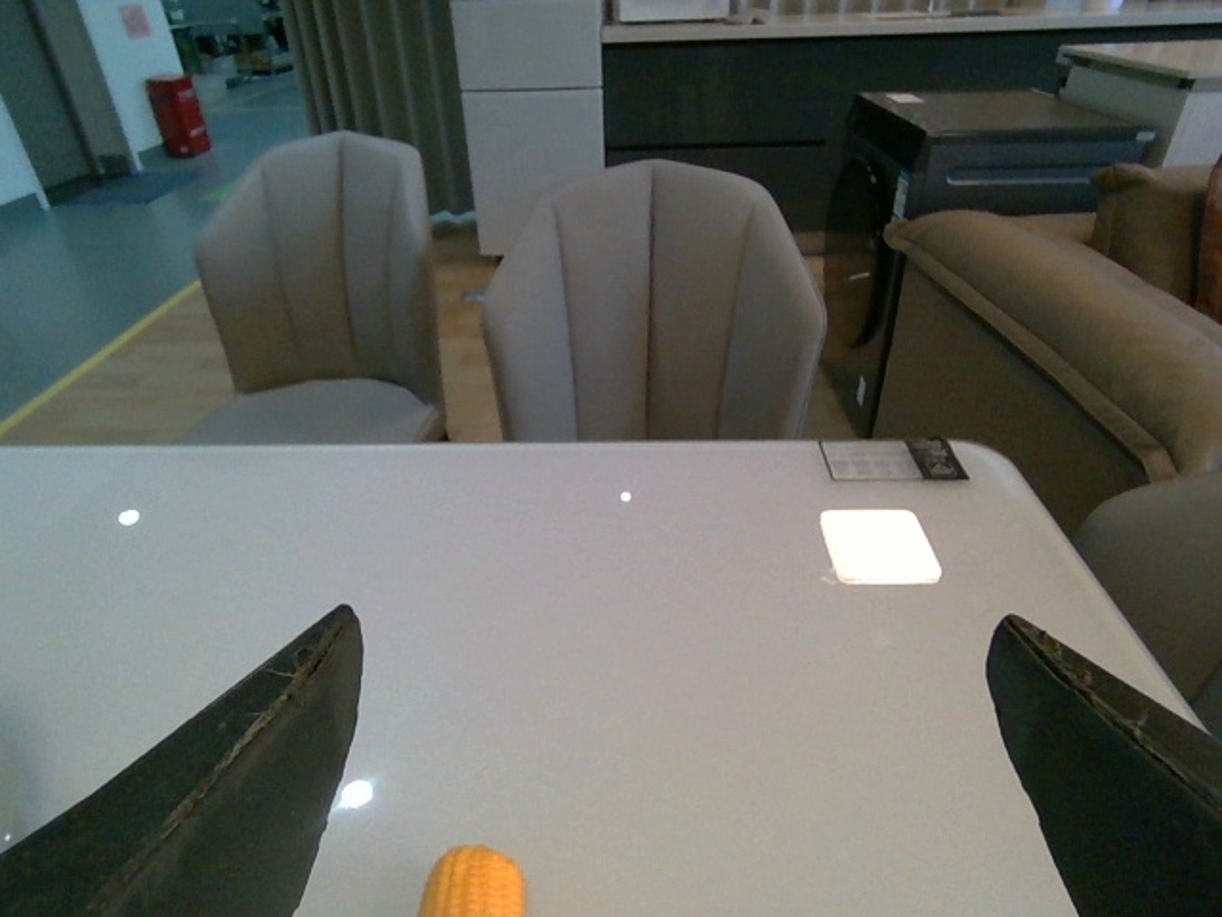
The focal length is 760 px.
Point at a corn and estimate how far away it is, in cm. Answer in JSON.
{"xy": [472, 879], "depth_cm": 34.1}
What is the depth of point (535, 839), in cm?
44.7
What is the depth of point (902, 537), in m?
0.693
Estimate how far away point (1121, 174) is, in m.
1.486
